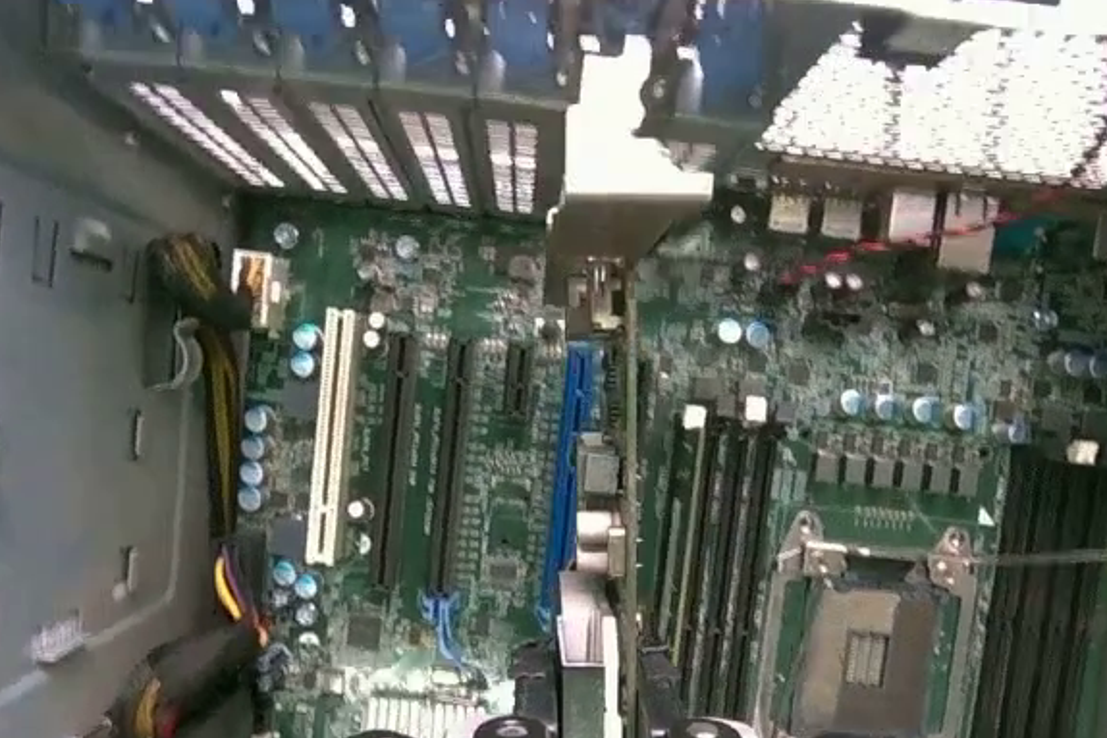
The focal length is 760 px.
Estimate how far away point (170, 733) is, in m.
0.21
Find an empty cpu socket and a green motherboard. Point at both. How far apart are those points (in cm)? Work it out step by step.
Empty cpu socket: pixel (874, 638), depth ≈ 27.5 cm
Green motherboard: pixel (488, 474), depth ≈ 26.8 cm
Gap across the image ≈ 15.2 cm
Depth gap = 27.5 − 26.8 = 0.7 cm
Total distance = √(gap across the image² + depth gap²) = √(15.2² + 0.7²) = 15.2 cm
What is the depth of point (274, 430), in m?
0.26
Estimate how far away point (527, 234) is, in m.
0.26
